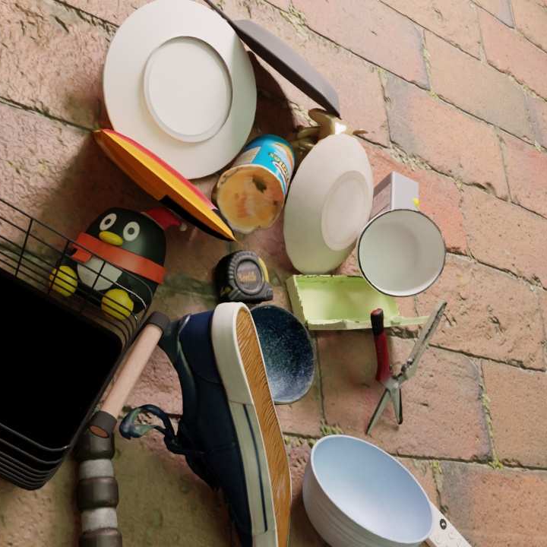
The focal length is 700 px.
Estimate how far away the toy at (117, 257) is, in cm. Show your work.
Edge pixels: (160, 207), (110, 317)
Actual size ≈ 12.0 cm
Size in pixels = √((160 - 110)² + (317 - 207)²) = 121 px
Distance from the camera = focal length · actual size / size in pixels = 700 · 12.0 / 121 = 69.4 cm
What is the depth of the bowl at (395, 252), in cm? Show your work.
Edge pixels: (356, 252), (445, 252)
Actual size ≈ 11.8 cm
Size in pixels = 445 - 356 = 89 px
Distance from the camera = focal length · actual size / size in pixels = 700 · 11.8 / 89 = 92.8 cm
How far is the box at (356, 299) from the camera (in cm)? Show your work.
Edge pixels: (296, 317), (428, 317)
Actual size ≈ 17.3 cm
Size in pixels = 428 - 296 = 132 px
Distance from the camera = focal length · actual size / size in pixels = 700 · 17.3 / 132 = 91.7 cm
